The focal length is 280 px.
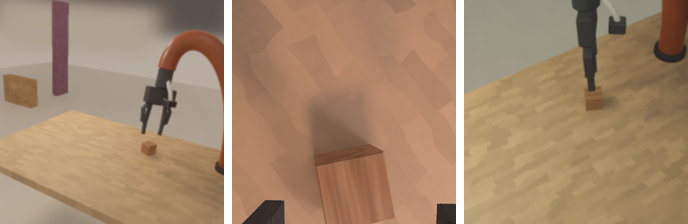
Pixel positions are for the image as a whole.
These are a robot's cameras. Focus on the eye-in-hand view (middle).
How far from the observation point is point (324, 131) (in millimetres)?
208

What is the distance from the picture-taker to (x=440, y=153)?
0.719 ft

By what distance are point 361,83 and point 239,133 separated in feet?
0.312

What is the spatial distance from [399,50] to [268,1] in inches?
4.04

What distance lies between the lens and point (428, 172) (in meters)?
0.218

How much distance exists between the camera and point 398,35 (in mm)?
216

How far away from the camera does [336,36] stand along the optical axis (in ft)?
0.688

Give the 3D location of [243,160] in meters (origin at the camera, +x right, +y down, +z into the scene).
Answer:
(-0.071, 0.034, 0.201)

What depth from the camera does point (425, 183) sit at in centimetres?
21.8

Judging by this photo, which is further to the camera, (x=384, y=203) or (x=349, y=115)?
(x=349, y=115)

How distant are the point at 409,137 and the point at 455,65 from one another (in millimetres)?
69

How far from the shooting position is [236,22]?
201mm

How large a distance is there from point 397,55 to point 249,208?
0.514 ft

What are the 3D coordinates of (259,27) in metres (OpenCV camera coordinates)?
(-0.060, -0.060, 0.203)

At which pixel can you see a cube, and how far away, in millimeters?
(354, 187), 168 millimeters

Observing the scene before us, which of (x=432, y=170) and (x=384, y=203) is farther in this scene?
(x=432, y=170)

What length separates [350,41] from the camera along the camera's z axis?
21.1 cm
